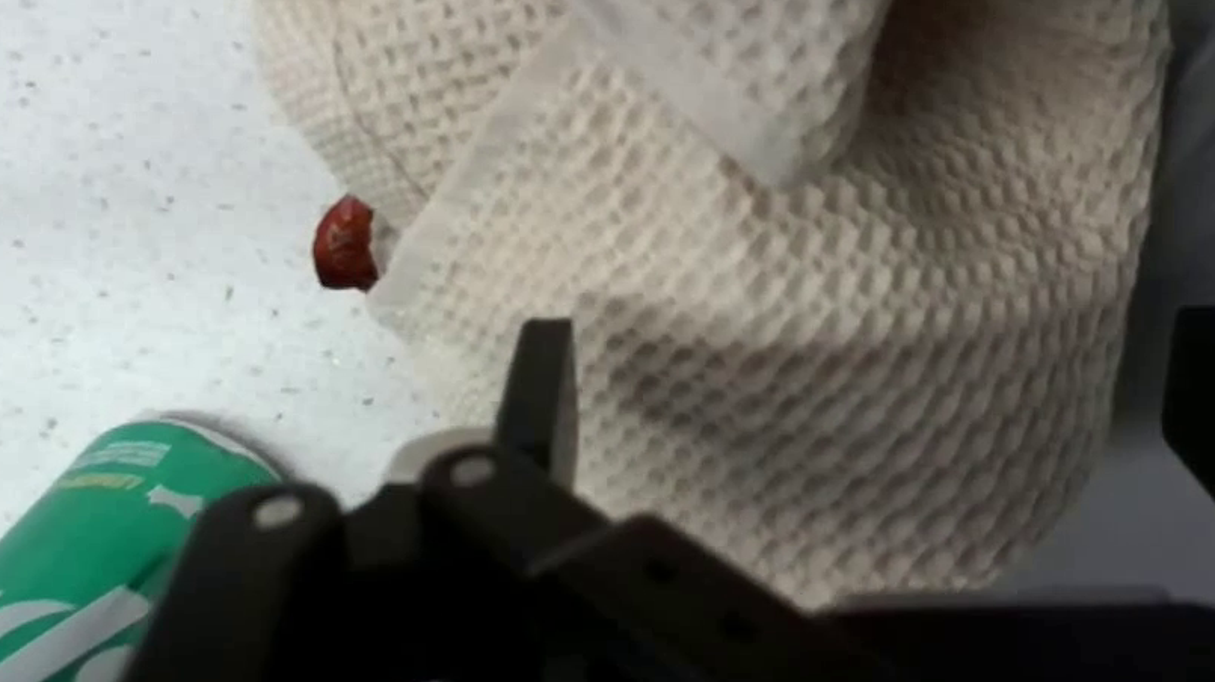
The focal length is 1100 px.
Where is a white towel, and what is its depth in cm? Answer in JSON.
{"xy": [808, 282], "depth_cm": 15.8}
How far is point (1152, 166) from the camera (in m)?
0.179
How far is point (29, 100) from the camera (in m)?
0.232
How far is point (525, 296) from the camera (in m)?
0.179
